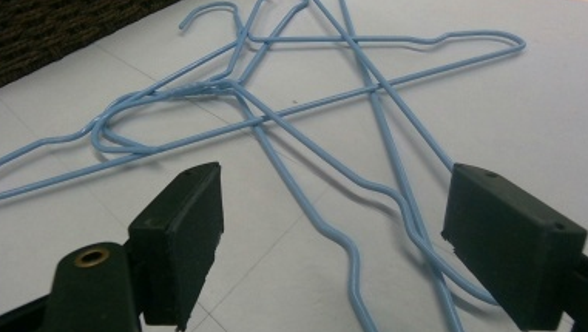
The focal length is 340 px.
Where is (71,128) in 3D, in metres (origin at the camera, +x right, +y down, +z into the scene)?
(-0.163, -0.027, 0.249)

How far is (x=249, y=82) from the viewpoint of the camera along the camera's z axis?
0.264 m

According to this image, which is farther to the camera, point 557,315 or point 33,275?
point 33,275

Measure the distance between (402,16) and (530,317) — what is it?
0.298 meters

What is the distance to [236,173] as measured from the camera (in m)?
0.205

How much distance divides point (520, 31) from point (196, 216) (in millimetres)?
313

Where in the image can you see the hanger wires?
[340, 138]

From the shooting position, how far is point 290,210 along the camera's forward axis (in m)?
0.185

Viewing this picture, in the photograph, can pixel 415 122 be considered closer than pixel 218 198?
No

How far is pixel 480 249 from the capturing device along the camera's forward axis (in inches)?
3.26

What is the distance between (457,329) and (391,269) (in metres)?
0.036

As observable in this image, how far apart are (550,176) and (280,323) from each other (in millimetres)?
164

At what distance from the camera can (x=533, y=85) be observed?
230 millimetres

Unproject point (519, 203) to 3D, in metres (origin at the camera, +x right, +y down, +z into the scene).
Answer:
(0.050, 0.008, 0.073)

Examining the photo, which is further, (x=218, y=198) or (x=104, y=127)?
(x=104, y=127)

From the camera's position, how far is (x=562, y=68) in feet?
0.782

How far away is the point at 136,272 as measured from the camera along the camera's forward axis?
2.61 inches

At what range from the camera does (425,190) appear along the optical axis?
0.183 m
